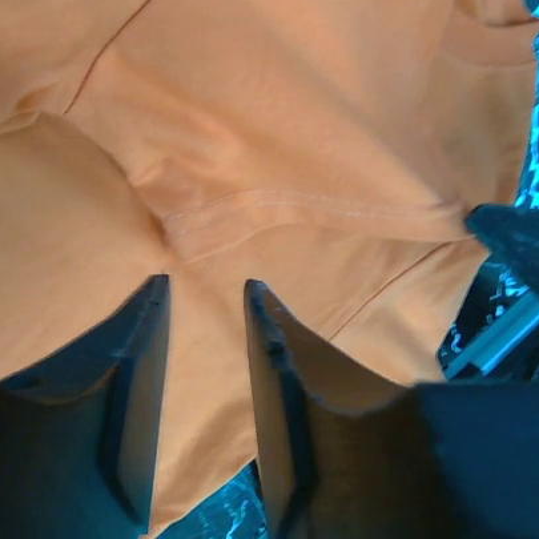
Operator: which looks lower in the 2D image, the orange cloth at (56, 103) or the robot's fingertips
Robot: the robot's fingertips
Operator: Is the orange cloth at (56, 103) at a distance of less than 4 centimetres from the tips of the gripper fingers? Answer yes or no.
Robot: no
